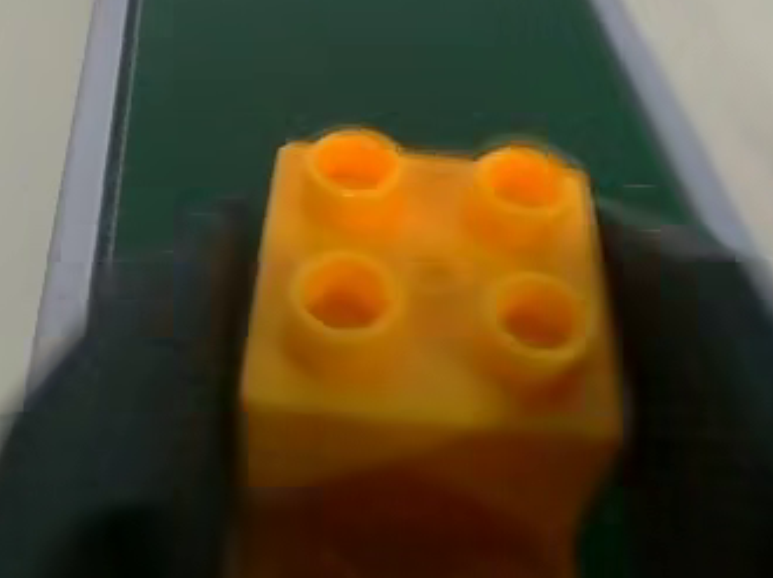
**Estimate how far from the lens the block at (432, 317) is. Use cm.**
Roughly 8.2 cm

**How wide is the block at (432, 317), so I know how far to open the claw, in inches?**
Roughly 1.2 in

